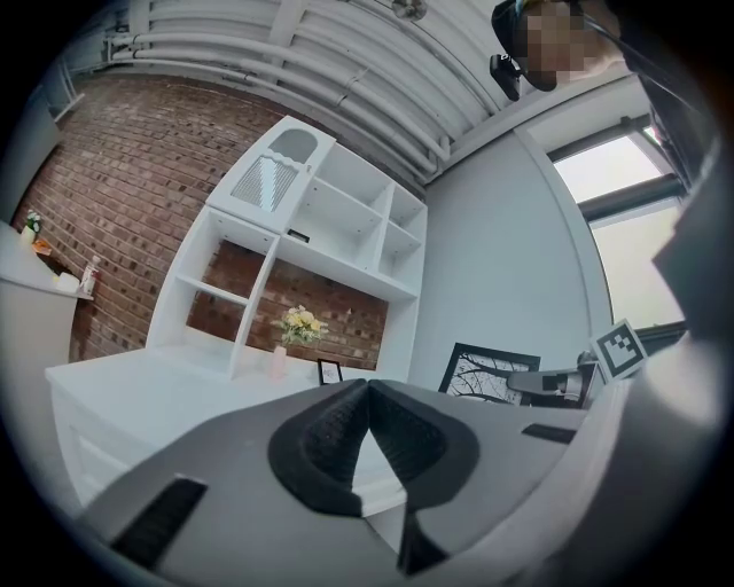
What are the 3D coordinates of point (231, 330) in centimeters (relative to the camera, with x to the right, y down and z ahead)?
(-61.2, 17.2, 65.5)

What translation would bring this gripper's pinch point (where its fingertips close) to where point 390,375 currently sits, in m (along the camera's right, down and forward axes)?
(0.112, 0.368, 0.714)

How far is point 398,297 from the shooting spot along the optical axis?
92.7 cm

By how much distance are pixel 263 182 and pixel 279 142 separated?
249mm

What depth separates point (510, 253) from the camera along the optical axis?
2.592ft

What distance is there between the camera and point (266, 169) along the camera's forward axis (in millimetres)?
535

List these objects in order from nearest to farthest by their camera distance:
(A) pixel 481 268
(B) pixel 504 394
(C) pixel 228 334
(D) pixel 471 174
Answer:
(B) pixel 504 394 < (C) pixel 228 334 < (A) pixel 481 268 < (D) pixel 471 174

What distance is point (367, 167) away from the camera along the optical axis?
0.846 meters

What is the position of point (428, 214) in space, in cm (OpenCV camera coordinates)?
(58.9, -74.7, 152.5)

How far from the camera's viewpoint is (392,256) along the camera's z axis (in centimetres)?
111.1

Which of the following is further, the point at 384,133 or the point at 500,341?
the point at 384,133

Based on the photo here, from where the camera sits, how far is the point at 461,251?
1092 mm

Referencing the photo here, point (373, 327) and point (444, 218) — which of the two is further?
point (444, 218)

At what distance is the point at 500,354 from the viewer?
0.232 metres

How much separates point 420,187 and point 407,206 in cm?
86.2

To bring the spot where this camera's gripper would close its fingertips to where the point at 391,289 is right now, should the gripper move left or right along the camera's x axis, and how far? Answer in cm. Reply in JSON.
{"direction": "right", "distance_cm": 11.2}

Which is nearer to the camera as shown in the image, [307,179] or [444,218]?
[307,179]

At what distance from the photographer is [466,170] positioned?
125.1cm

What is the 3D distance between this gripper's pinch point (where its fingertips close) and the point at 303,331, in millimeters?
591

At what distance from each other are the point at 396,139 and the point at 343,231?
95.0cm

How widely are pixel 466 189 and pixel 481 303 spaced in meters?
0.996

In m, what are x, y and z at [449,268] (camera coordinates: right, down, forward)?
(0.576, -0.167, 1.139)

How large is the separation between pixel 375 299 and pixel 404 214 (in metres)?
0.623

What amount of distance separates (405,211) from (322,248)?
626mm

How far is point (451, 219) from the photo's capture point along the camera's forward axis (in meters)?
1.256

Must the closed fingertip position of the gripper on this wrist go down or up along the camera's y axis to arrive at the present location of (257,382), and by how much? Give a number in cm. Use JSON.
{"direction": "down", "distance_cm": 24.2}

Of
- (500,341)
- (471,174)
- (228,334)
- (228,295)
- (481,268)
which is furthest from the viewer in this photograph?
(471,174)
